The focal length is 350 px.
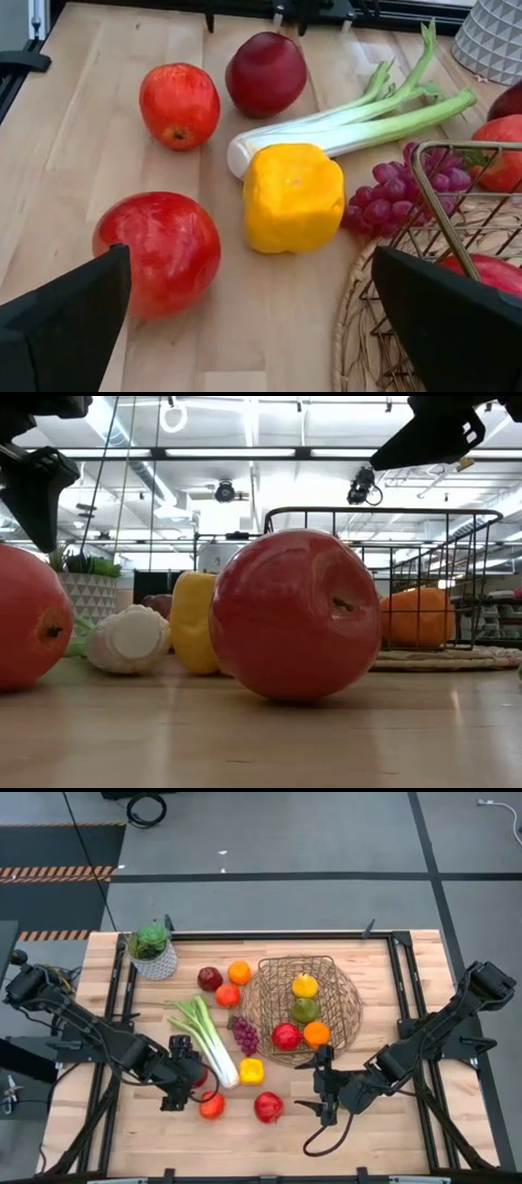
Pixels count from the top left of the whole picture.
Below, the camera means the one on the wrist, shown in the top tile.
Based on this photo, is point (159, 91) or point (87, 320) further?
point (159, 91)

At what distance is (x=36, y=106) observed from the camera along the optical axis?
1.107 ft

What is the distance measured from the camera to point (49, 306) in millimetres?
63

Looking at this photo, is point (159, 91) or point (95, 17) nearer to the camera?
point (159, 91)

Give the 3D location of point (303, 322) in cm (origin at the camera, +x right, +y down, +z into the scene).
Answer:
(3.0, 9.0, 25.5)

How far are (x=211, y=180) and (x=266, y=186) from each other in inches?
3.78

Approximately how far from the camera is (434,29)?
442 millimetres

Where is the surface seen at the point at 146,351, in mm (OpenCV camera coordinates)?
(-75, 101, 221)

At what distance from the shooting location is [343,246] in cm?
30.3

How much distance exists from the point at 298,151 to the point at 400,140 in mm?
198

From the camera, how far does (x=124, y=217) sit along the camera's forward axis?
202 mm

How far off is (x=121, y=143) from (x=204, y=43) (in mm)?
213

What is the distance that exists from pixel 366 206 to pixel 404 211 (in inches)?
1.21

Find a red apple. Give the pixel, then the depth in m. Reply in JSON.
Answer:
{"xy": [157, 251], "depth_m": 0.198}

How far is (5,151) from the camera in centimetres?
29.6

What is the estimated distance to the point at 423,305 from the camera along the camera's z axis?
89mm

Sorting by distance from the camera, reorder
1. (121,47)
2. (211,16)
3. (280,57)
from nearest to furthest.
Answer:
(280,57) → (121,47) → (211,16)

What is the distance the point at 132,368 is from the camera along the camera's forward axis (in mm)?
213

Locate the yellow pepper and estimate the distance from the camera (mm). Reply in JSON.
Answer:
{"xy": [292, 198], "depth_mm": 236}
